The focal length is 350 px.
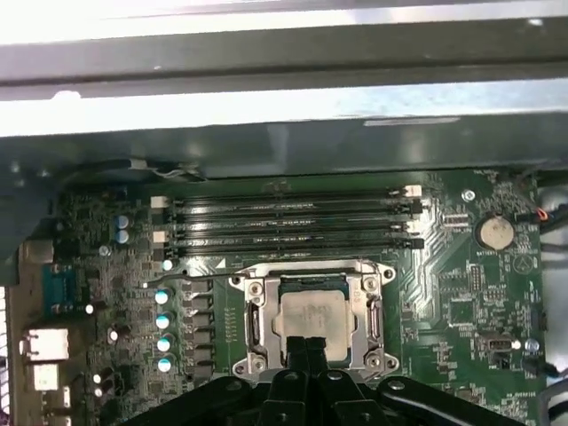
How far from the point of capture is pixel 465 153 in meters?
0.17

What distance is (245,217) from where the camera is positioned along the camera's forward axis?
0.22 meters

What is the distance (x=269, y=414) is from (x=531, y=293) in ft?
0.67

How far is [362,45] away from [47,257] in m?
0.20

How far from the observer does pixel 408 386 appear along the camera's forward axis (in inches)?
4.20

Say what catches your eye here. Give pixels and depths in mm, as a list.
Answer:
- single cpu (311,314): 210 mm
- case wall (284,108): 70 mm
- green motherboard (461,284): 217 mm

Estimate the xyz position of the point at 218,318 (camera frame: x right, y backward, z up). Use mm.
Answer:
(-39, -219, -63)

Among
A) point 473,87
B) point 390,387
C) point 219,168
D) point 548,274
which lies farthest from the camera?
point 548,274

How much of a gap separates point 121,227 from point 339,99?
18.2 cm

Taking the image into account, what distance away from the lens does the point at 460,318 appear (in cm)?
21.7

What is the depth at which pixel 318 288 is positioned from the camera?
0.21 m

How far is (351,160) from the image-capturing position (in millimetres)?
181

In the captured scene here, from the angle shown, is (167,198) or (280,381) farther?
(167,198)

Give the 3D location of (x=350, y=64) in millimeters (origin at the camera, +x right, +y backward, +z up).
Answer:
(13, -69, 30)

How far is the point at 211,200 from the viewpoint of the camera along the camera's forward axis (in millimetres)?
219

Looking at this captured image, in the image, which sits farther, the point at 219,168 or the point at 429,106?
the point at 219,168

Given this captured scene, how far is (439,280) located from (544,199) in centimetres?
9.4

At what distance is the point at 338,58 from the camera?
69mm
